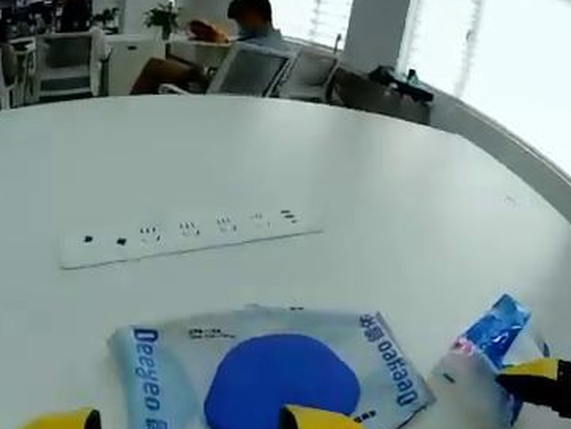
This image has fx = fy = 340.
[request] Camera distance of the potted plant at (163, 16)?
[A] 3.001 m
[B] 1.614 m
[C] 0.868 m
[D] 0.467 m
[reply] A
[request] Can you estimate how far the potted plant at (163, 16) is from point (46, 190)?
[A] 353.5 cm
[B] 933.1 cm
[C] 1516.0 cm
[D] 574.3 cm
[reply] A
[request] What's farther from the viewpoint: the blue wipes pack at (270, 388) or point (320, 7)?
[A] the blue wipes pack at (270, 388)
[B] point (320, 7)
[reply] B
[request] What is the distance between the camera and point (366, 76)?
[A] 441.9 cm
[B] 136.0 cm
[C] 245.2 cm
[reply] C
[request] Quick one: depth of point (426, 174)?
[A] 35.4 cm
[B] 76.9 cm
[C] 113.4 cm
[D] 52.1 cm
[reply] B
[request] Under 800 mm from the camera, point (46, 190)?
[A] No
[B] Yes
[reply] B
